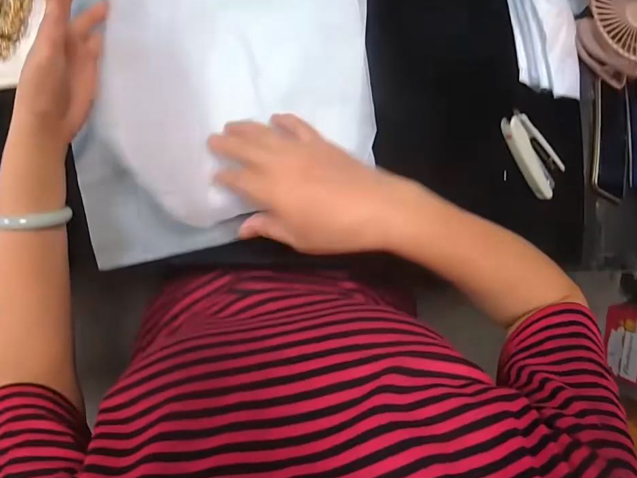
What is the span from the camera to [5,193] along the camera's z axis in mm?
247

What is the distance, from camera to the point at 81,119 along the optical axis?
0.941ft

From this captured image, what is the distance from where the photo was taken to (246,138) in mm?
326

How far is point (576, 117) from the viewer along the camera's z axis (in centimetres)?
47.1

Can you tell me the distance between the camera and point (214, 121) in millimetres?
352

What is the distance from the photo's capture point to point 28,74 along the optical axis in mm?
223

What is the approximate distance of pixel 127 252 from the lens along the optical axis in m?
0.348

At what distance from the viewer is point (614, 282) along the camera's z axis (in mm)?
1497

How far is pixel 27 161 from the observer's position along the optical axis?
246 millimetres
